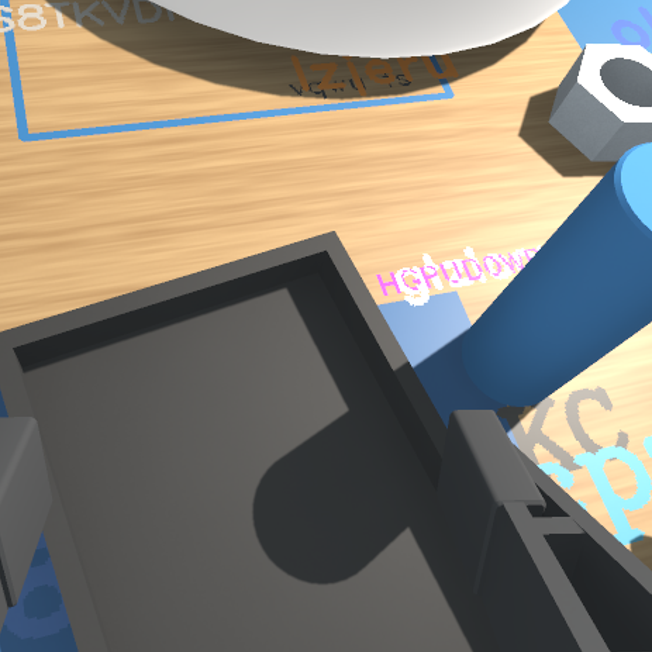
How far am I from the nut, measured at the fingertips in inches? About 7.7 inches straight-line.
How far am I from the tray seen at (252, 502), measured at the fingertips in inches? About 2.3 inches straight-line.
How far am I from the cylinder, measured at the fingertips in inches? About 3.4 inches straight-line.
